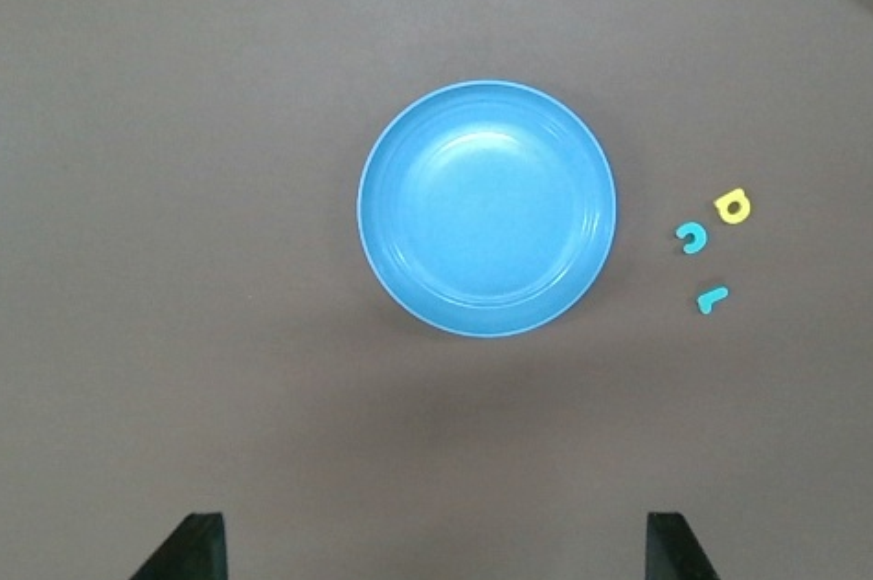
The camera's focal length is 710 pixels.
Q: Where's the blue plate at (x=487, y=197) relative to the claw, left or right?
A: right
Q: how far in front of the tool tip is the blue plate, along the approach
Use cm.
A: about 40.7 centimeters
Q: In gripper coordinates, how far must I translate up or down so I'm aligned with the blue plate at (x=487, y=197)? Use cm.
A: up 7.6 centimeters
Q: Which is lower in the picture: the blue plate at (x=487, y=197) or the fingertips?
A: the fingertips
